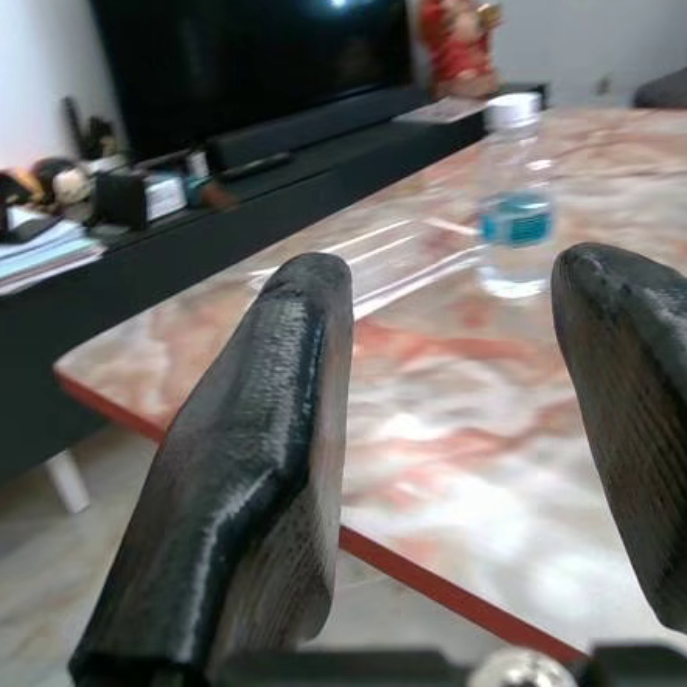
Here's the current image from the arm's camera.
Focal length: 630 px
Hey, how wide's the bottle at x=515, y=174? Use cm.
The bottle at x=515, y=174: about 4.8 cm.
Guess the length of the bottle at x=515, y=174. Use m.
Approximately 0.140 m.
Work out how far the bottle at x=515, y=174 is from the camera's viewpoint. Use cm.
The depth is 42.5 cm.
